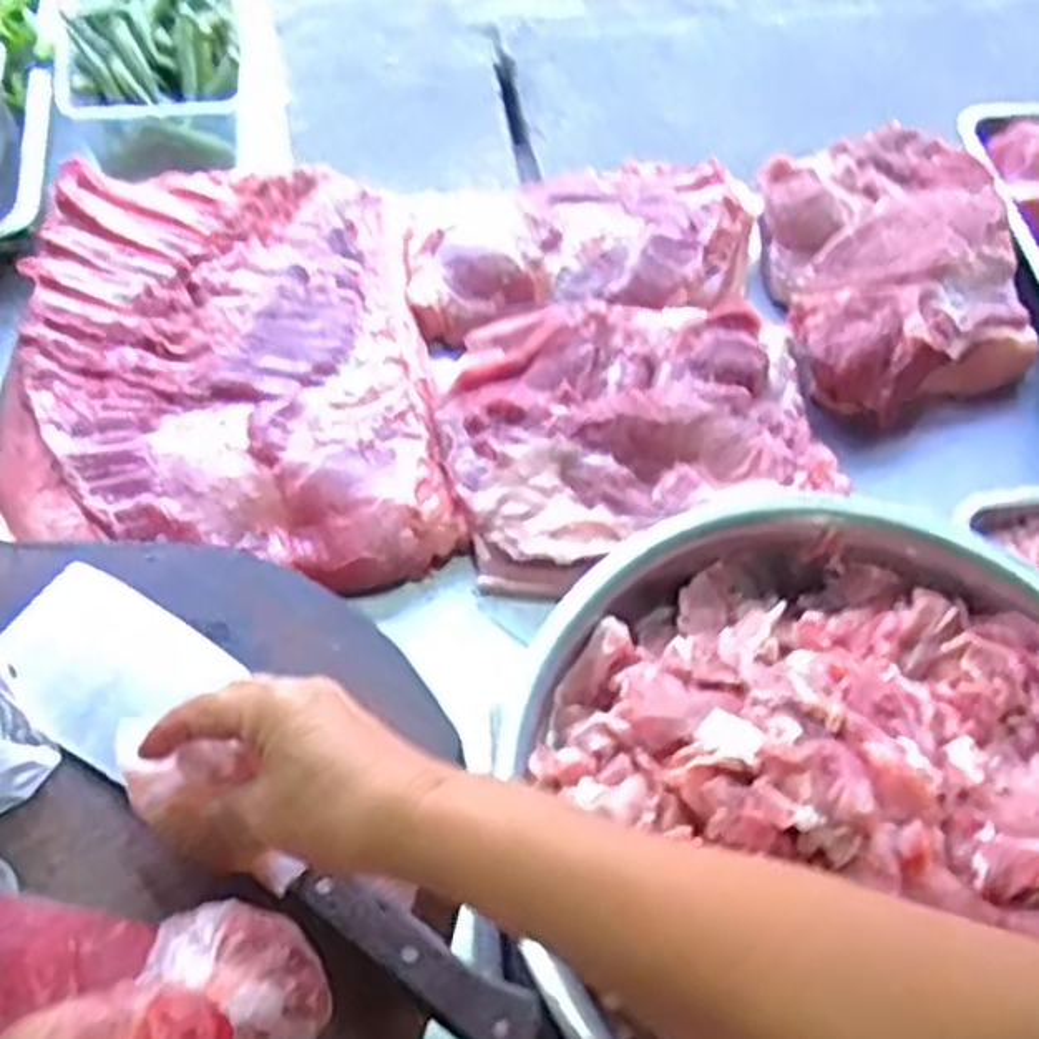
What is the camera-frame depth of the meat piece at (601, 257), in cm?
88.9
